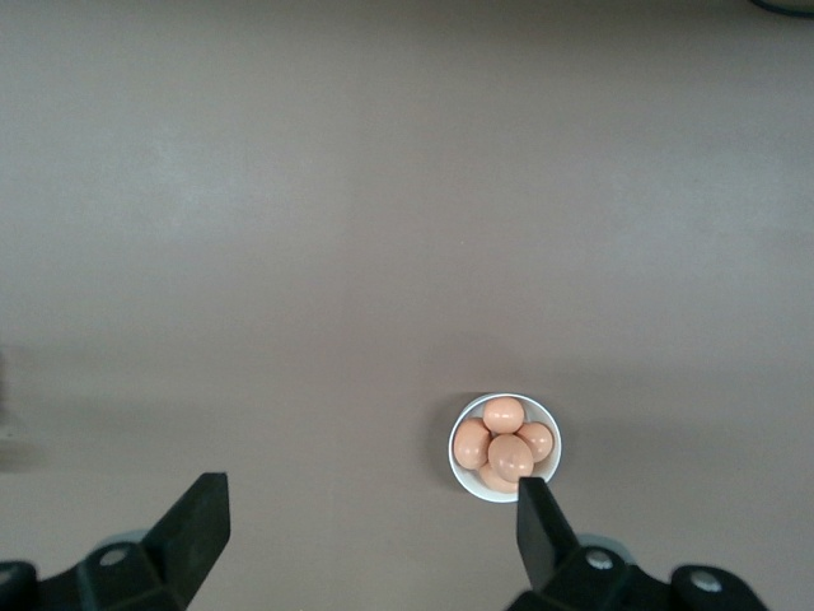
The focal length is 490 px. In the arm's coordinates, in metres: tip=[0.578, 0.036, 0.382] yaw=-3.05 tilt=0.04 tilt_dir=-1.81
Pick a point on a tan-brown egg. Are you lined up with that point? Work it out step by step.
Tan-brown egg: pixel (473, 438)
Where the gripper would land: (392, 335)
Gap right in the image ≈ 0.084 m
Gap up in the image ≈ -0.103 m
Image right, in the arm's axes = (cos(yaw), sin(yaw)) = (cos(-3.05), sin(-3.05)) = (-0.996, -0.091)
Image up, in the arm's axes = (-sin(yaw), cos(yaw)) = (0.091, -0.996)
Move = gap right × image right + gap up × image up = 0.084 × (-0.996, -0.091) + (-0.103) × (0.091, -0.996) = (-0.093, 0.095) m
New position = tip + move = (0.578, 0.036) + (-0.093, 0.095) = (0.485, 0.131) m
Distance to move = √((-0.093)² + 0.095²) = 0.133 m
Lined up (within 0.02 m)? 0.133 ≥ 0.02, so no
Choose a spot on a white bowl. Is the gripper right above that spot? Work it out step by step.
White bowl: pixel (536, 413)
Where the gripper would land: (392, 335)
Gap right in the image ≈ 0.154 m
Gap up in the image ≈ -0.083 m
Image right, in the arm's axes = (cos(yaw), sin(yaw)) = (cos(-3.05), sin(-3.05)) = (-0.996, -0.091)
Image up, in the arm's axes = (-sin(yaw), cos(yaw)) = (0.091, -0.996)
Move = gap right × image right + gap up × image up = 0.154 × (-0.996, -0.091) + (-0.083) × (0.091, -0.996) = (-0.161, 0.069) m
New position = tip + move = (0.578, 0.036) + (-0.161, 0.069) = (0.417, 0.105) m
Distance to move = √((-0.161)² + 0.069²) = 0.175 m
Lined up (within 0.02 m)? 0.175 ≥ 0.02, so no
